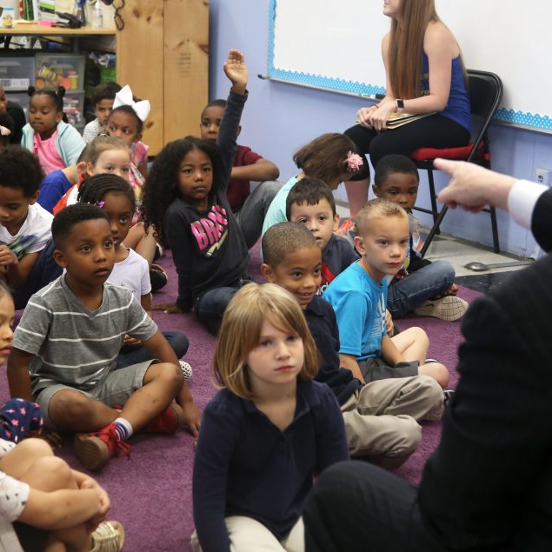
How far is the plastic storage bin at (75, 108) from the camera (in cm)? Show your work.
Endpoints: (78, 91), (79, 132)
True size ≈ 25.5 cm
Size in pixels = √((79 − 78)² + (132 − 91)²) = 41 px
Focal length ≈ 1010 px
Distance = focal length × true size / size in pixels = 1010 × 25.5 / 41 = 628.2 cm
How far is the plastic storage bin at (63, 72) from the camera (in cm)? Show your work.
Endpoints: (34, 72), (85, 72)
True size ≈ 31.7 cm
Size in pixels = 85 − 34 = 51 px
Distance = focal length × true size / size in pixels = 1010 × 31.7 / 51 = 627.8 cm
